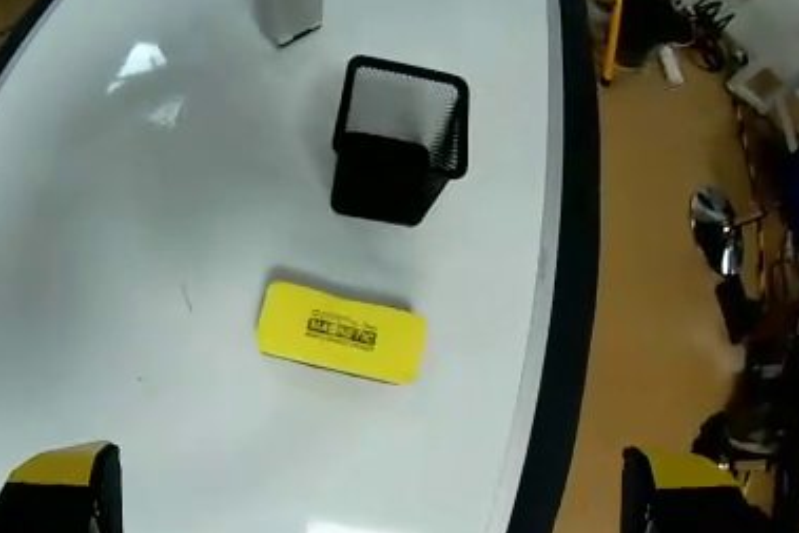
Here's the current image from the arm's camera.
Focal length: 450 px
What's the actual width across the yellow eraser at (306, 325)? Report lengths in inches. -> roughly 1.9 inches
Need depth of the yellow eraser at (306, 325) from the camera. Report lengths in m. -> Approximately 0.285 meters.
